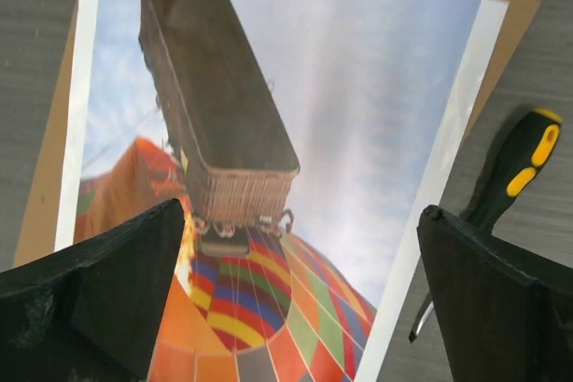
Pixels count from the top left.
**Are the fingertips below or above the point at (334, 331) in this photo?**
Above

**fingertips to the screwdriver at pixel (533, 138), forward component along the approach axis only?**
Around 10.3 cm

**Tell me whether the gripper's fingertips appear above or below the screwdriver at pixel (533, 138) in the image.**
Below

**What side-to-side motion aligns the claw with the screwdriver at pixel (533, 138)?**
15.6 cm to the right

